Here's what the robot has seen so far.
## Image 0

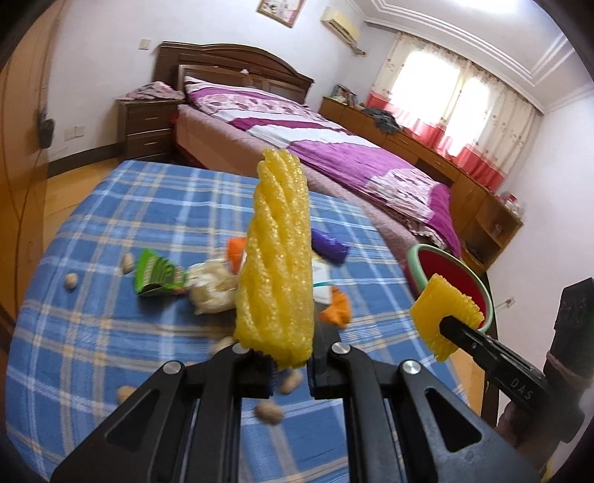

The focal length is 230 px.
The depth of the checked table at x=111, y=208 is 0.8 feet.
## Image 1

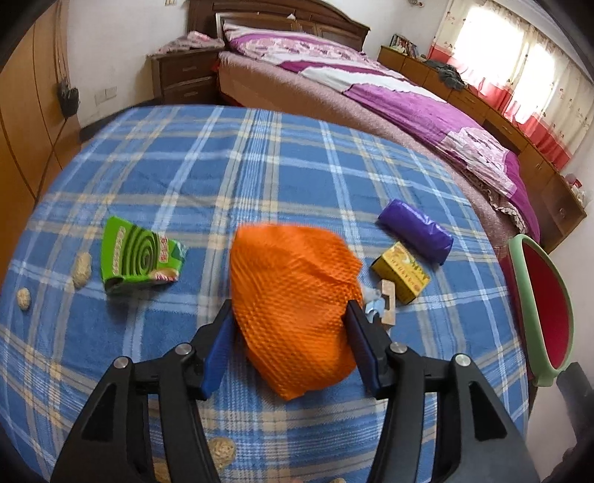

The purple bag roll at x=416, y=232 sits 0.6 feet from the camera.
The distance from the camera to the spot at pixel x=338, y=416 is 0.3 feet.
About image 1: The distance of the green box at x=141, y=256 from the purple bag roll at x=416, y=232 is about 0.7 feet.
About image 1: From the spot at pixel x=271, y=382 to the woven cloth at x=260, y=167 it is 0.6 feet.
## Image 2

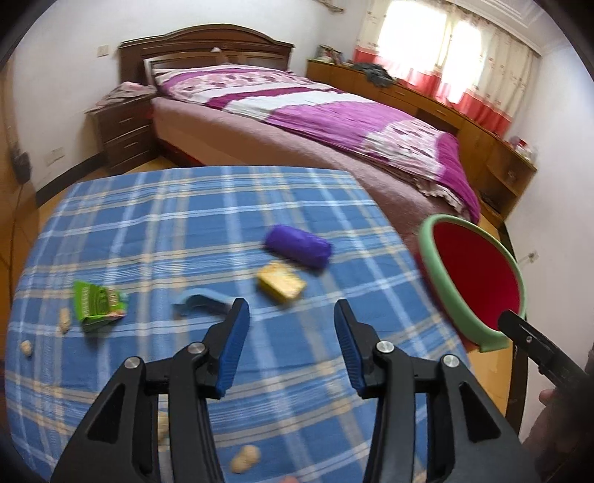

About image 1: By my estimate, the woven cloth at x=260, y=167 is 0.7 feet from the camera.
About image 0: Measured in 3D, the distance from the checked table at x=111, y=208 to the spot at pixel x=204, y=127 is 3.8 feet.
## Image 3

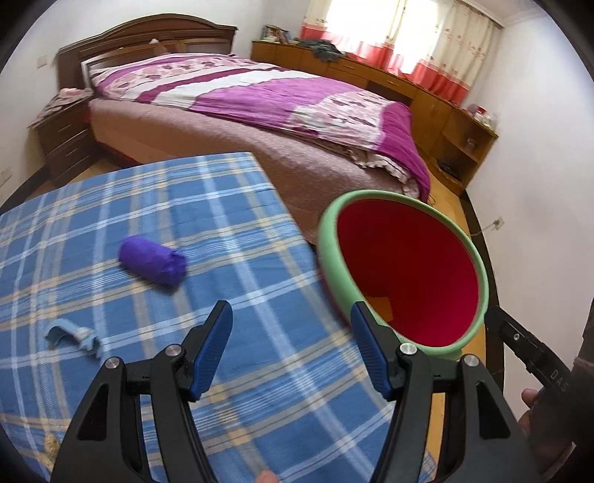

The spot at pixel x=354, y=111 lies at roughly 2.9 feet from the camera.
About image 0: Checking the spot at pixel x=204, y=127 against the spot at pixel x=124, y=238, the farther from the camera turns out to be the spot at pixel x=204, y=127.
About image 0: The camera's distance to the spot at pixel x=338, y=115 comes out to 9.9 feet.
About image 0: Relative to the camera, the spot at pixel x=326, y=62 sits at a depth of 8.2 feet.
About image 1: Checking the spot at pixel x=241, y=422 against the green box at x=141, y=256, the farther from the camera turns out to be the green box at x=141, y=256.
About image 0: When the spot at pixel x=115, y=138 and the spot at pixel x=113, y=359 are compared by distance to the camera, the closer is the spot at pixel x=113, y=359.
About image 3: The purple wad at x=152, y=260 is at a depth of 0.6 feet.
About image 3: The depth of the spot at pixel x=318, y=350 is 0.6 feet.
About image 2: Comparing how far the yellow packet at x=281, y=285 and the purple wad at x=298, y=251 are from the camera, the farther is the purple wad.
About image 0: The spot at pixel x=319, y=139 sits 4.5 feet from the camera.
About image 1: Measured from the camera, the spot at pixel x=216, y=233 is 0.5 feet away.
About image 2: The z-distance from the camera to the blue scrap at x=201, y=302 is 0.6 feet.
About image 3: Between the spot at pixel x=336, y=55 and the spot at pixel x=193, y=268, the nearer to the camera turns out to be the spot at pixel x=193, y=268.
